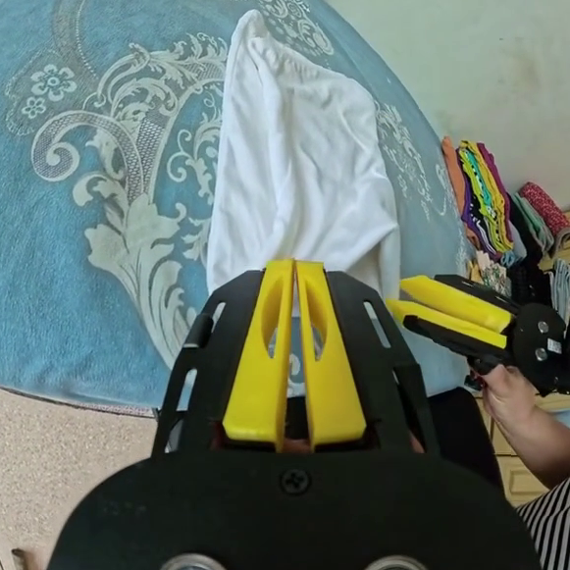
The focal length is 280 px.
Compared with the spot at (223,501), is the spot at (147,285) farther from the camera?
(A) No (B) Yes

(B)

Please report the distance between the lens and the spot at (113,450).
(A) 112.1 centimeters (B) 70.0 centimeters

(B)

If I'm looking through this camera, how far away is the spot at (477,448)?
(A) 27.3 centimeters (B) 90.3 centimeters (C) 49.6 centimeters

(C)

